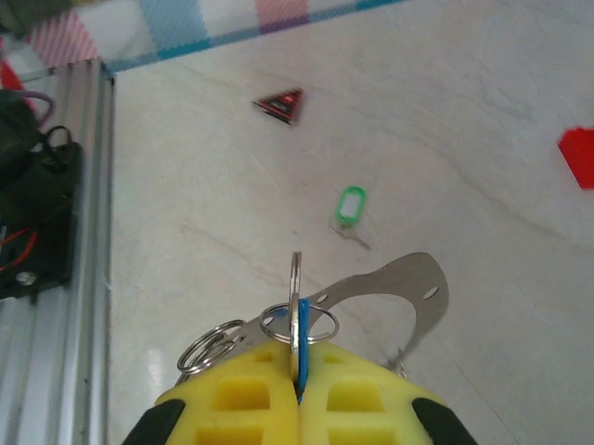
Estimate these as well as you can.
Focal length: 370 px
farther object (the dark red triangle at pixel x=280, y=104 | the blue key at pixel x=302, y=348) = The dark red triangle.
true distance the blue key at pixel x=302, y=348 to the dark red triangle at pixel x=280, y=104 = 407 millimetres.
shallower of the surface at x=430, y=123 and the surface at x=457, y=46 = The surface at x=430, y=123.
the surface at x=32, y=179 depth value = 326 millimetres.
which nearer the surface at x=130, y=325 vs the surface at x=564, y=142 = The surface at x=130, y=325.
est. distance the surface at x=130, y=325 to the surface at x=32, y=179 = 161 millimetres.
